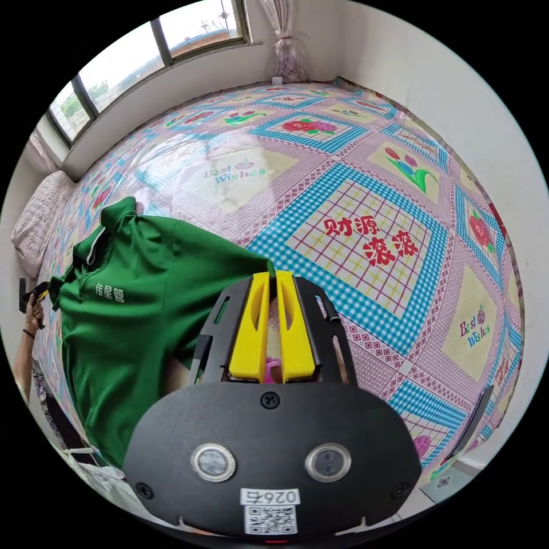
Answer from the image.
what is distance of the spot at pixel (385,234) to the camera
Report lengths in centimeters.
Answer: Roughly 19.5 centimeters from the viewpoint.
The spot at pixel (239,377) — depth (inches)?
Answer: Estimated at 2.3 inches.
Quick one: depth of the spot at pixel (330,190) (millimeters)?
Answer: 228 millimeters.
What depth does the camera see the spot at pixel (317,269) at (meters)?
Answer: The camera is 0.189 meters from the spot at pixel (317,269).
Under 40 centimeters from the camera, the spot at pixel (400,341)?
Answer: yes
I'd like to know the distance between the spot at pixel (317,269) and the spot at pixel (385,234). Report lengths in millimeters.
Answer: Looks like 120 millimeters.
